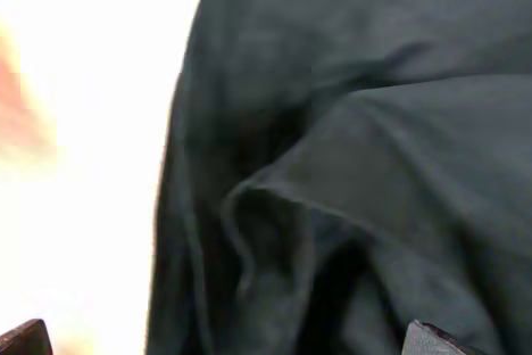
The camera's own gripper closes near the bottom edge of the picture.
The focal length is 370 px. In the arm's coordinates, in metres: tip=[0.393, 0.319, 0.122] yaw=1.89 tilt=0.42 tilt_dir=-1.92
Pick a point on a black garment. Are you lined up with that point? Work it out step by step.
Black garment: pixel (381, 191)
Spot straight below the gripper: (307, 230)
Error right in the picture ~ 0.039 m
Error up in the picture ~ 0.024 m
Picture right, in the arm's axes = (cos(yaw), sin(yaw)) = (cos(1.89), sin(1.89)) = (-0.314, 0.949)
Picture up, in the arm's axes = (-sin(yaw), cos(yaw)) = (-0.949, -0.314)
Move = error right * picture right + error up * picture up = 0.039 * (-0.314, 0.949) + 0.024 * (-0.949, -0.314) = (-0.035, 0.029) m
New position = tip + move = (0.393, 0.319) + (-0.035, 0.029) = (0.358, 0.348) m
Length of the move = sqrt((-0.035)**2 + 0.029**2) = 0.045 m
Lined up (within 0.02 m)? 0.045 >= 0.02, so no
